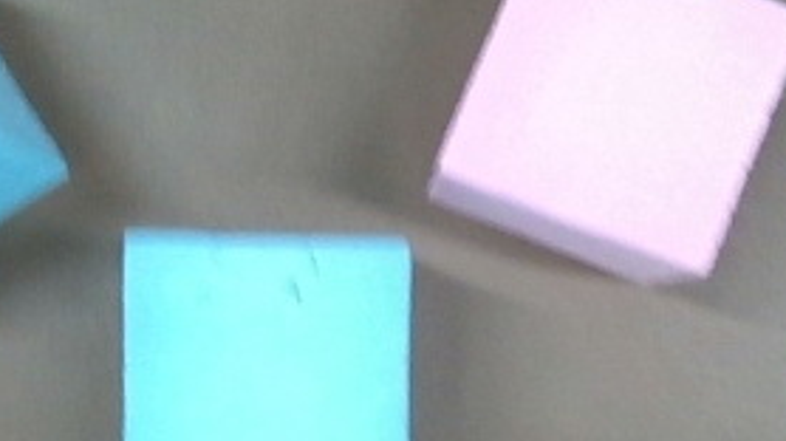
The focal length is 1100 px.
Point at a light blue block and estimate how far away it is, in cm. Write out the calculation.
Position in the image: (267, 343)
Opposite edges: (125, 373), (407, 377)
Size in the image = sqrt((407 - 125)^2 + (377 - 373)^2) = 282 px
Physical size: about 6.0 cm
Depth = focal length * physical size / size in the image = 1100 * 6.0 / 282 = 23.4 cm
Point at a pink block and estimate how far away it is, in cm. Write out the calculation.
Position in the image: (631, 74)
Opposite edges: (486, 51), (753, 159)
Size in the image = sqrt((753 - 486)^2 + (159 - 51)^2) = 288 px
Physical size: about 6.1 cm
Depth = focal length * physical size / size in the image = 1100 * 6.1 / 288 = 23.3 cm
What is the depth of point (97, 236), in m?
0.290
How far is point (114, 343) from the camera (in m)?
0.292
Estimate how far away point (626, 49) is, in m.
0.230
